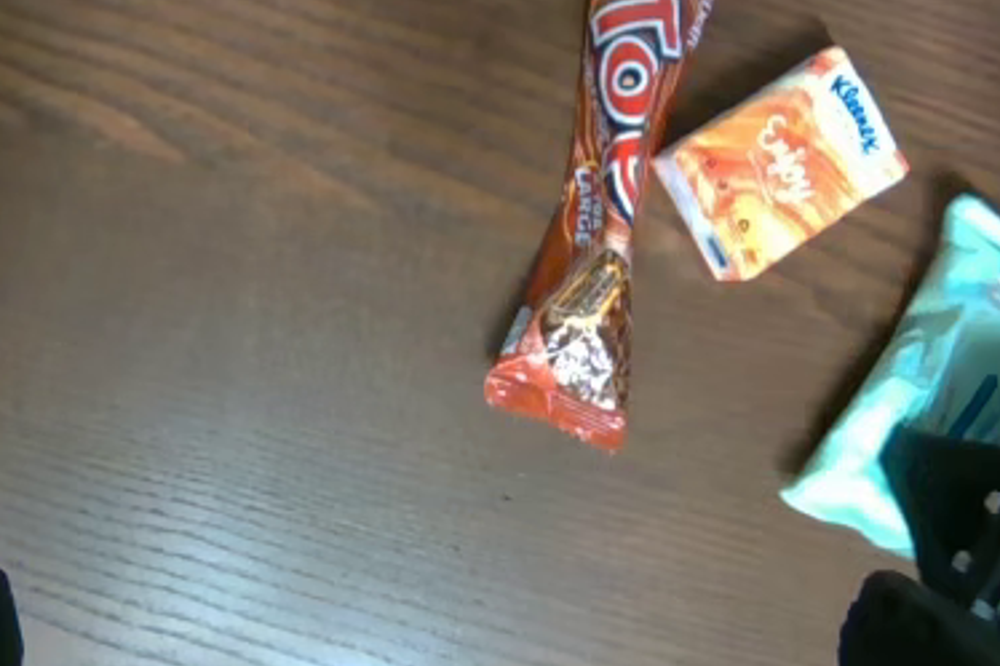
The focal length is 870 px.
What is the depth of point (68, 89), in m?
0.316
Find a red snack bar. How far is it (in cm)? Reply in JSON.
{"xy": [560, 373], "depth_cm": 30.0}
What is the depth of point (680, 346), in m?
0.327
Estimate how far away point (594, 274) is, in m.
0.298
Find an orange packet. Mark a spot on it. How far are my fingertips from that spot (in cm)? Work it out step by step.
Where the fingertips would meet: at (418, 619), depth ≈ 9.5 cm
Orange packet: at (768, 175), depth ≈ 29.7 cm
Forward = object depth − fingertip depth = 29.7 − 9.5 = 20.2 cm
Right of the fingertips ≈ 11.8 cm
Down from the fingertips ≈ -8.1 cm
Total distance = √(forward² + right² + down²) = √(20.2² + 11.8² + (-8.1)²) = 24.8 cm
